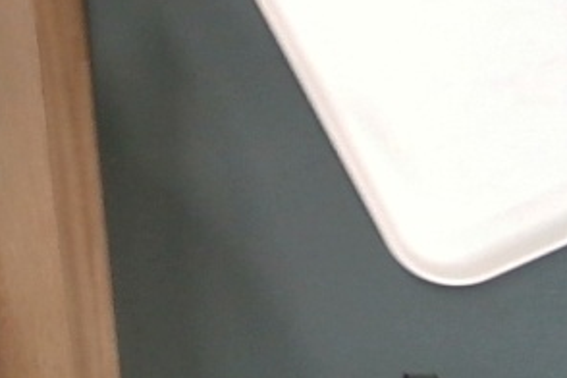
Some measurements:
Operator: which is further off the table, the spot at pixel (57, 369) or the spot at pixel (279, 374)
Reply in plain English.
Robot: It's the spot at pixel (57, 369).
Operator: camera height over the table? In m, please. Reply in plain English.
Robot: The camera is at 0.386 m.
